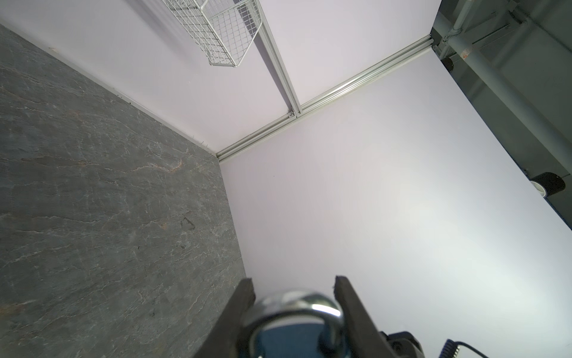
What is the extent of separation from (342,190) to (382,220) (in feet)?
0.53

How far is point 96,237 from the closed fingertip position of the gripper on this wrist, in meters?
0.39

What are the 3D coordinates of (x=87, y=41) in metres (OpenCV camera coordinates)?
(-0.415, -0.259, 0.412)

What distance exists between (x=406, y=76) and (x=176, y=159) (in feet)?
2.83

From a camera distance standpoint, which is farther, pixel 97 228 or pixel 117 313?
pixel 97 228

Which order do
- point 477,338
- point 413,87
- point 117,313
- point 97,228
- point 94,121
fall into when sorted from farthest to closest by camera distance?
point 413,87 → point 477,338 → point 94,121 → point 97,228 → point 117,313

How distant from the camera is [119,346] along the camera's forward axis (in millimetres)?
295

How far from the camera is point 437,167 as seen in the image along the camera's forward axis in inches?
26.54

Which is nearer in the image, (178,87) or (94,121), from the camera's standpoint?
(94,121)

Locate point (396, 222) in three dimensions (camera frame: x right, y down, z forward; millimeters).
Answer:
(355, 142, 668)

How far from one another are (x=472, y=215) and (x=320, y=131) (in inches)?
21.97

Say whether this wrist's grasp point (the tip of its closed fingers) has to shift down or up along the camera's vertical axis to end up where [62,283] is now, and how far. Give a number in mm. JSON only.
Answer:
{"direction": "down", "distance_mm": 83}

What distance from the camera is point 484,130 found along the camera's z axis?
26.13 inches

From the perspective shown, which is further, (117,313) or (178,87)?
(178,87)

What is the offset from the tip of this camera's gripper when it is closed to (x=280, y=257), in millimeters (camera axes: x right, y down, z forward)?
(-32, 223, 632)

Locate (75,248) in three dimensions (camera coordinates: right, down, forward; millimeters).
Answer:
(-315, 99, 294)

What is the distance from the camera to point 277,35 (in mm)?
541

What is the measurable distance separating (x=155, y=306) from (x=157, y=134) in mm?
405

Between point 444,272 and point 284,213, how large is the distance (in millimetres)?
530

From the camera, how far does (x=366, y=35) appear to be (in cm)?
65.2

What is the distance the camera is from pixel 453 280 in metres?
0.59

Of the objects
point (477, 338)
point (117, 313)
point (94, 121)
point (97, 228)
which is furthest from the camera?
point (477, 338)

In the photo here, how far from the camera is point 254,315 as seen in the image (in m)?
0.07

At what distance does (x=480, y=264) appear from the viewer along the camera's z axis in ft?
1.93

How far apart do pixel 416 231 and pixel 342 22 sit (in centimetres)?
63.8

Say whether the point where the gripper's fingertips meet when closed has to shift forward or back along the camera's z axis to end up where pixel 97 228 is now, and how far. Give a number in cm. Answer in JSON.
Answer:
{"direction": "forward", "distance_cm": 23.7}

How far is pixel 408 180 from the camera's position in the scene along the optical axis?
0.69m
